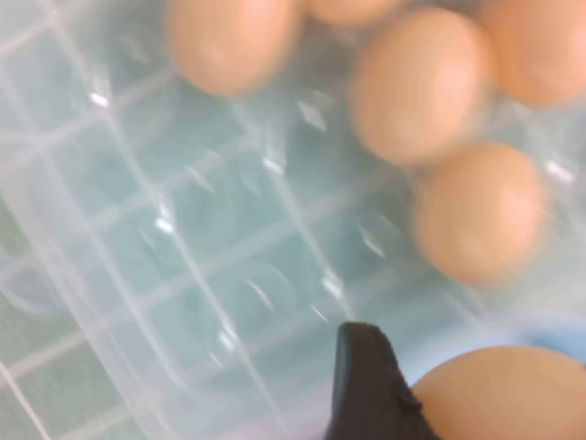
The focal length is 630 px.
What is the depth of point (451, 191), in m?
0.216
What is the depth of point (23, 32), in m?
0.256
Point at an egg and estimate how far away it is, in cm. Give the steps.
Location: (421, 84)
Opposite edges: (361, 56), (477, 114)
Size in pixels = sqrt((477 - 361)**2 + (114 - 56)**2) = 130 px
Physical size ~ 4.4 cm
Distance = focal length * physical size / size in pixels = 630 * 4.4 / 130 = 21.3 cm
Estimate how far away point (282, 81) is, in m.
0.249
